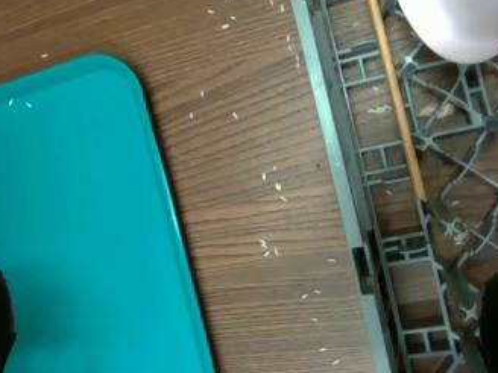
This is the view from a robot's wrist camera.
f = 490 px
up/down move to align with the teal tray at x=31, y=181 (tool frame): down 0.19 m
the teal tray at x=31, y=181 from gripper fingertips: 0.44 m
